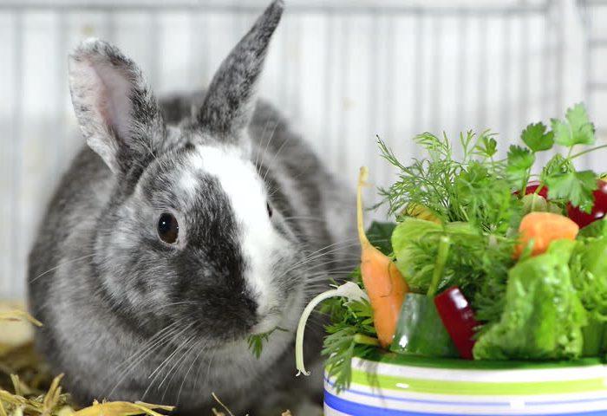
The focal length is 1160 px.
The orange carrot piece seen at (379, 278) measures 2 centimetres across.
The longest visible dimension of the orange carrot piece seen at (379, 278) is 9 centimetres.
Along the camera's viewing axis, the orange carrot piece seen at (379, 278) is 59 centimetres out.
